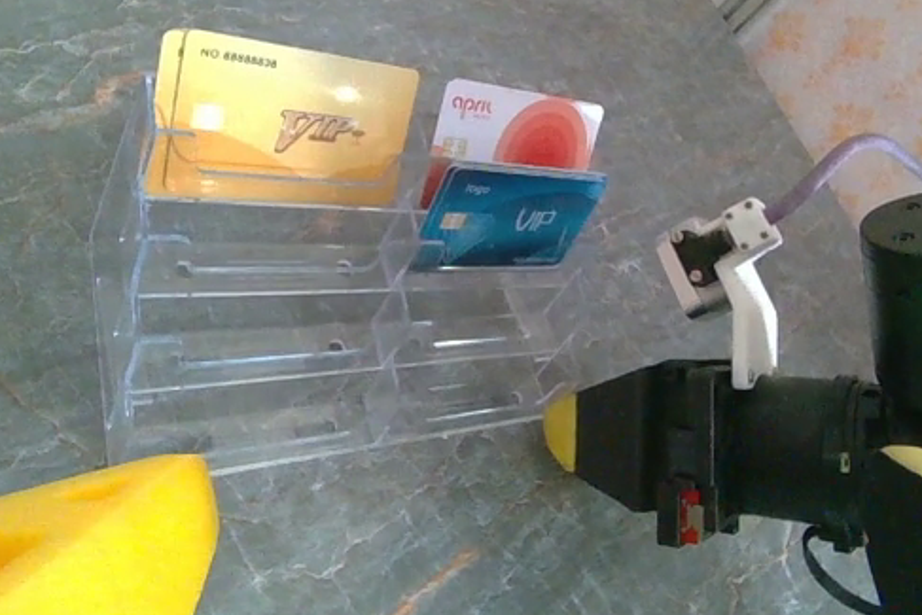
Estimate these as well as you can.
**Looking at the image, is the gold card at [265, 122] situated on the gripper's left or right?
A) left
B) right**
A

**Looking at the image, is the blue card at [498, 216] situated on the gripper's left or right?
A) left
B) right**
A

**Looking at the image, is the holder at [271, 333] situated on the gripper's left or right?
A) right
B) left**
B

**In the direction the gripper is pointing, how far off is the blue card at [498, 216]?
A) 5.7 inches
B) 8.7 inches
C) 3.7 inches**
B

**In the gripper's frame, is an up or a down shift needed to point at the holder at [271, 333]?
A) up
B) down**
B

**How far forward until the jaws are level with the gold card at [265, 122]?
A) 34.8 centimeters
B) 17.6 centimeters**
B

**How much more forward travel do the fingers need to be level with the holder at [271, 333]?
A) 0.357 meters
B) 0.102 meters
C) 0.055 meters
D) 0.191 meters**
D

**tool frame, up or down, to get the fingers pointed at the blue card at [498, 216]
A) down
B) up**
A

